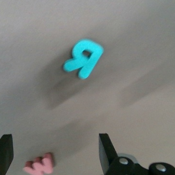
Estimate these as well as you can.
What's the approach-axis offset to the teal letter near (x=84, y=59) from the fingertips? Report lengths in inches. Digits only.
0.7

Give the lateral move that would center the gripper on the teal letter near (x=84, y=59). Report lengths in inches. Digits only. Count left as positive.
-1.0

